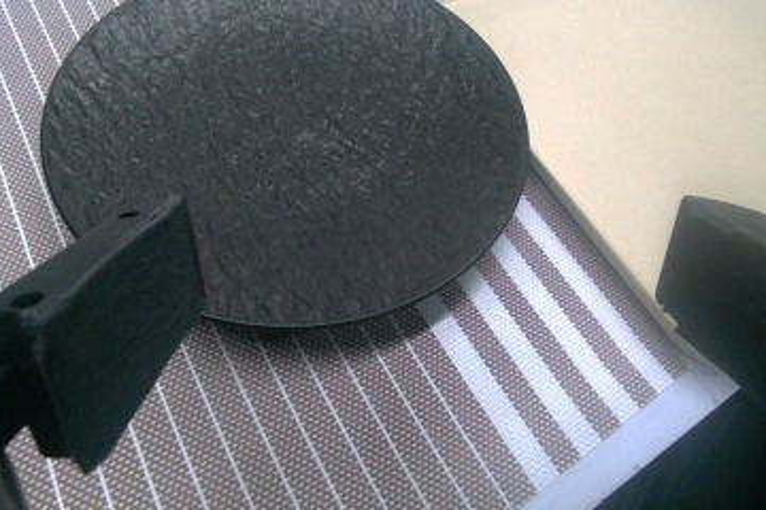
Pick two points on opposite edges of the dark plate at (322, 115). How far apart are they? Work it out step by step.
Real size: about 20.0 cm
Edges: (43, 163), (526, 163)
Apparent size = 526 - 43 = 483 px
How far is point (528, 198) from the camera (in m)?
0.23
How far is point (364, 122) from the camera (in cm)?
22.5
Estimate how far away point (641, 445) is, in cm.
18.3
